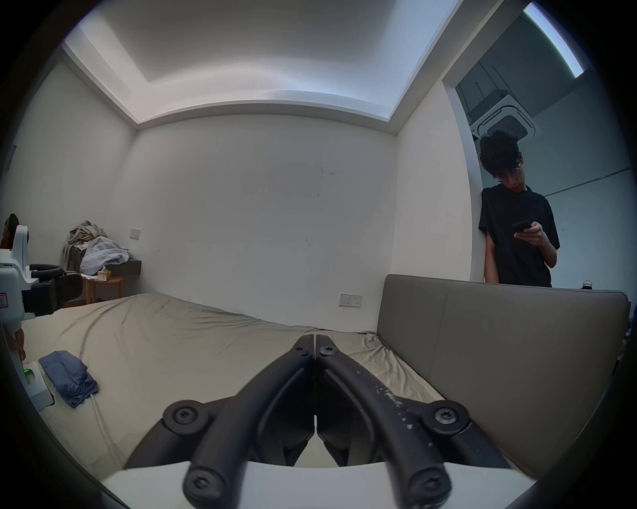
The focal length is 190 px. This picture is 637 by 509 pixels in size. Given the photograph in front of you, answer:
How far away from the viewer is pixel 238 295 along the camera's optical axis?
135.2 cm

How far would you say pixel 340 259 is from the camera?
1.415m

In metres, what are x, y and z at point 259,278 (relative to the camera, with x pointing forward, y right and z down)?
(1.371, -0.445, 0.174)

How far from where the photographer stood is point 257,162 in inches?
55.92

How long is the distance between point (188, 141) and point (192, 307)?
5.315 feet

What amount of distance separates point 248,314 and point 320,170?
4.229 feet

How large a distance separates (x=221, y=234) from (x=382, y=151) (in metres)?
1.568

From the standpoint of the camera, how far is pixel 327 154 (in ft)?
4.787

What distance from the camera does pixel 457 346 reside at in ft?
1.737

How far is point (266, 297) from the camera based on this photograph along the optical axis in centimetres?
136.6

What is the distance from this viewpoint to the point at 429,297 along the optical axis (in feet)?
2.614

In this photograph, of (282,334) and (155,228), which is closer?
(282,334)

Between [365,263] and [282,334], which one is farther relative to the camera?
[365,263]

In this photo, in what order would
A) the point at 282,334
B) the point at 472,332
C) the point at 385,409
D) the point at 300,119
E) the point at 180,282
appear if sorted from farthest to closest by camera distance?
1. the point at 300,119
2. the point at 180,282
3. the point at 282,334
4. the point at 472,332
5. the point at 385,409

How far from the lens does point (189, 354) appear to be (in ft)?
2.068

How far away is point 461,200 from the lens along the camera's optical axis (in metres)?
0.698

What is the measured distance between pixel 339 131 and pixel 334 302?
1506 millimetres

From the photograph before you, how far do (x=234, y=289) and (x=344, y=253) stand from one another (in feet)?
2.932

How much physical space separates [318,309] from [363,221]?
761 mm

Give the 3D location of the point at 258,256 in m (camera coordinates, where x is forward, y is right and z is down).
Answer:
(1.380, -0.451, 0.011)

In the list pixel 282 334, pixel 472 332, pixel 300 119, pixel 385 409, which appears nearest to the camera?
pixel 385 409

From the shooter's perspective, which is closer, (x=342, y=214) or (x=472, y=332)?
(x=472, y=332)

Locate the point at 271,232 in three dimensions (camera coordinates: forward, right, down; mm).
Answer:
(1396, -357, -173)
